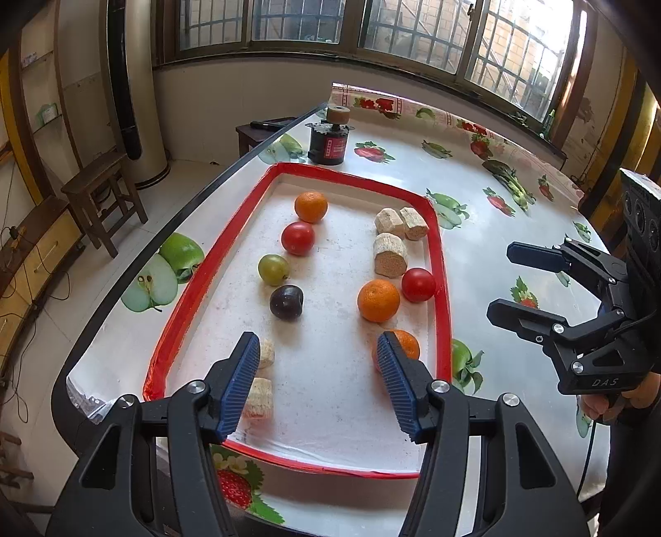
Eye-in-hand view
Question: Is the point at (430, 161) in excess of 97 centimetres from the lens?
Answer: no

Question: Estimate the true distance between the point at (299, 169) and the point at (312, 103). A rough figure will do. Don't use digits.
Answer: one hundred twenty-four centimetres

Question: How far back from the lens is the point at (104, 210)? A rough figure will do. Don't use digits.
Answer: one hundred twenty-nine centimetres

